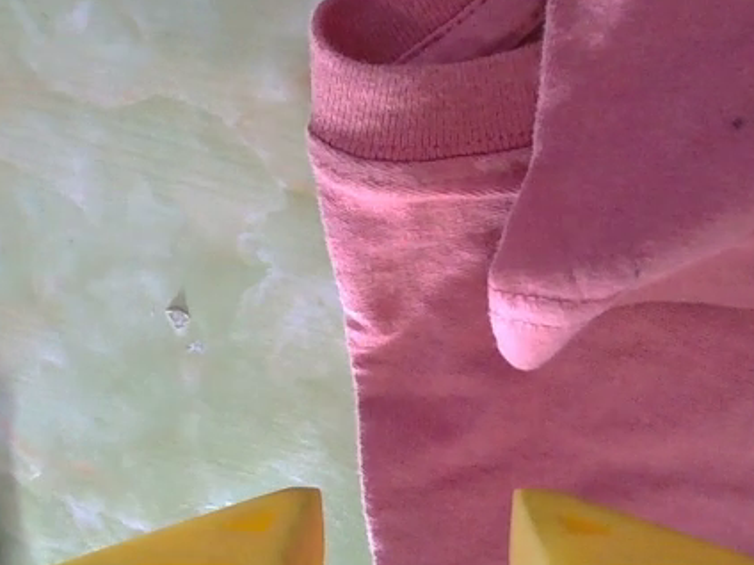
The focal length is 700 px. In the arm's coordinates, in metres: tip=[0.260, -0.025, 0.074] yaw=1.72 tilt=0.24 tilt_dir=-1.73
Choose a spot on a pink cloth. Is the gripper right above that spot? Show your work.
Pink cloth: pixel (642, 144)
Where the gripper would land: (482, 288)
Gap right in the picture ≈ 0.027 m
Gap up in the picture ≈ 0.038 m
Picture right, in the arm's axes = (cos(yaw), sin(yaw)) = (cos(1.72), sin(1.72)) = (-0.149, 0.989)
Picture up, in the arm's axes = (-sin(yaw), cos(yaw)) = (-0.989, -0.149)
Move = gap right · picture right + gap up · picture up = 0.027 · (-0.149, 0.989) + 0.038 · (-0.989, -0.149) = (-0.042, 0.021) m
Goal = tip + move = (0.260, -0.025) + (-0.042, 0.021) = (0.218, -0.004) m
Length of the move = √((-0.042)² + 0.021²) = 0.047 m
Lined up (within 0.02 m)? 0.047 ≥ 0.02, so no
